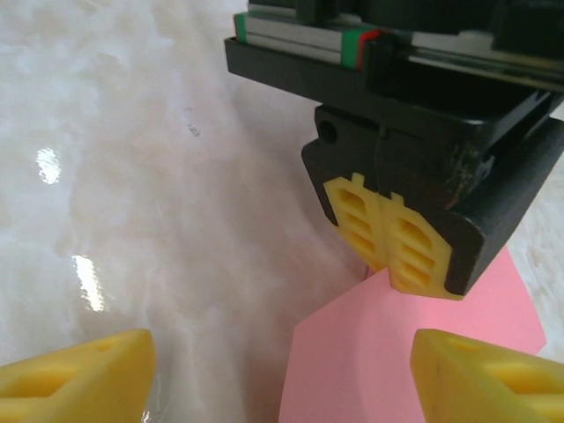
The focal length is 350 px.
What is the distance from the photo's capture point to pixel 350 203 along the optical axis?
9.7 cm

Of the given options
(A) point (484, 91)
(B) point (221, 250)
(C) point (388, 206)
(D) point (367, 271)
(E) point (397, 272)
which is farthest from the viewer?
(D) point (367, 271)

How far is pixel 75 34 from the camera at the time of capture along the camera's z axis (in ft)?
0.434

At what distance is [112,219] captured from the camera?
11.8 cm

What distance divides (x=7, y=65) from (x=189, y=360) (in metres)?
0.119

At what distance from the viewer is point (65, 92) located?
12.4 cm

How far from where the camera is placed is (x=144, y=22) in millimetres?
148

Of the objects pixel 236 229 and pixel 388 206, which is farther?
pixel 236 229

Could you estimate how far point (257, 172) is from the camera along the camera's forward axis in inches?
5.99

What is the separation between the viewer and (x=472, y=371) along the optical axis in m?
0.067

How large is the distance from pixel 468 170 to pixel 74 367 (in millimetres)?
86

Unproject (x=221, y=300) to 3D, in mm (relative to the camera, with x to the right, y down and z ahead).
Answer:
(-22, 31, 127)

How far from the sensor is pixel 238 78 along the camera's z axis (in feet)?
0.535

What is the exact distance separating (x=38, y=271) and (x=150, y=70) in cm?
8.8

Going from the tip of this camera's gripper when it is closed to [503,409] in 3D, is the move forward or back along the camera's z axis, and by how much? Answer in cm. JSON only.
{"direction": "back", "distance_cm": 3.7}

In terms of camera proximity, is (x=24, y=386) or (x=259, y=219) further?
(x=259, y=219)

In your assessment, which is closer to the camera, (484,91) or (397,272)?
(484,91)

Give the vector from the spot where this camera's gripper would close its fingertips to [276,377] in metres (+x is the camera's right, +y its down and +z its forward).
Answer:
(-0.003, 0.025, 0.035)

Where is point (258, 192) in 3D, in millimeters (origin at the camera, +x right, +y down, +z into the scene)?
(-10, -10, 149)

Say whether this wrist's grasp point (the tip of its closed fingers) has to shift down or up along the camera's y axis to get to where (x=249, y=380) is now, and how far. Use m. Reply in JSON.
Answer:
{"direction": "down", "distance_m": 0.024}

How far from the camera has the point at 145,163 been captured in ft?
0.426

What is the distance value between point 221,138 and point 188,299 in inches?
2.69

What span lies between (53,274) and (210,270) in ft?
0.163

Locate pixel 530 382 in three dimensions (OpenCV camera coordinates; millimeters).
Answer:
(50, 34, 69)

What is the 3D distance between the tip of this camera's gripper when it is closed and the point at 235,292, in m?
0.042

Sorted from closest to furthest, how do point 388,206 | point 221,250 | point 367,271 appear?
1. point 388,206
2. point 221,250
3. point 367,271

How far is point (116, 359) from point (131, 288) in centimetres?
4.3
